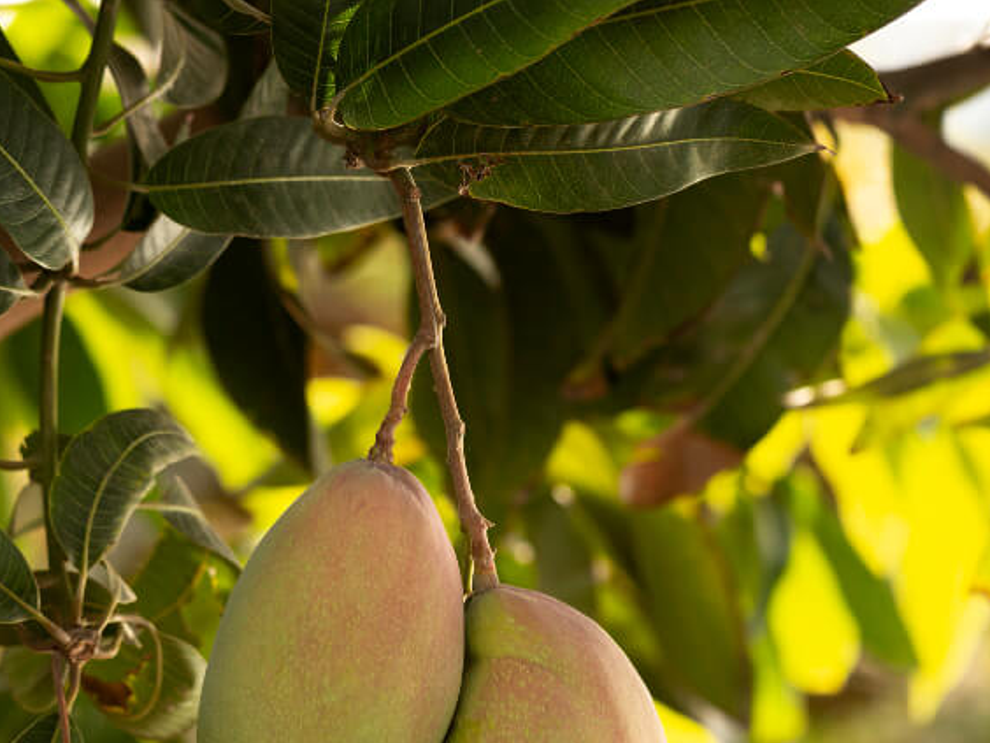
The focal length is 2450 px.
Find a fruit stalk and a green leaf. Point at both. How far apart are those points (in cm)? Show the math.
Fruit stalk: at (439, 380), depth ≈ 64.3 cm
Green leaf: at (743, 20), depth ≈ 61.8 cm
Difference in the image plane ≈ 11.7 cm
Depth difference = 64.3 − 61.8 = 2.5 cm
Total distance = √(difference in the image plane² + depth difference²) = √(11.7² + 2.5²) = 12.0 cm
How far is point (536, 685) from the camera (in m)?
0.645
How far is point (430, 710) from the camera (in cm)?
63.9
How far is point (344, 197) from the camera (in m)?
0.712
